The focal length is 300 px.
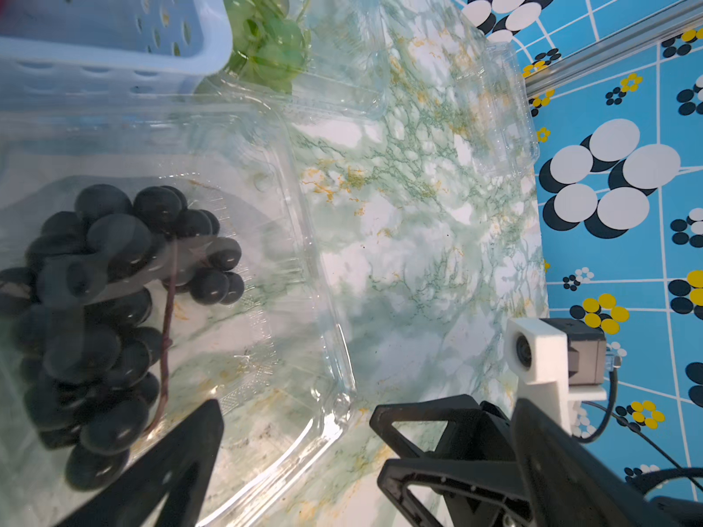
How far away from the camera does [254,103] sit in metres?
0.211

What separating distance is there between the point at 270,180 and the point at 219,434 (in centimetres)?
15.9

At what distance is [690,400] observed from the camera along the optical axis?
1.681 ft

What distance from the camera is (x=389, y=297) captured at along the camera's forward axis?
29.3 cm

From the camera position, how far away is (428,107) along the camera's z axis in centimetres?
36.3

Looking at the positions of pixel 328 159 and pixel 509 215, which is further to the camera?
pixel 509 215

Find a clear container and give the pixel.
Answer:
(323, 328)

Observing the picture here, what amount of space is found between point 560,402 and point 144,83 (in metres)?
0.243

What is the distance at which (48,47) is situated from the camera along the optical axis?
8.7cm

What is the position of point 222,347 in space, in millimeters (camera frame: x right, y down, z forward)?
(-79, 48, 189)

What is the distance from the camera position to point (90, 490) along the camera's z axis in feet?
0.377

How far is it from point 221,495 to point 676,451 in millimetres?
771

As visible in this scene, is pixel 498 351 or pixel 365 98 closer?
pixel 365 98

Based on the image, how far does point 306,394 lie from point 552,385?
16.0 centimetres

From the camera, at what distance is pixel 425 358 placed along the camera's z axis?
323 mm

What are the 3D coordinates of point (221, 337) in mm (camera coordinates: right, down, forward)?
(-80, 42, 189)

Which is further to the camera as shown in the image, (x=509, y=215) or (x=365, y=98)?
(x=509, y=215)

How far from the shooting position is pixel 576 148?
2.048ft
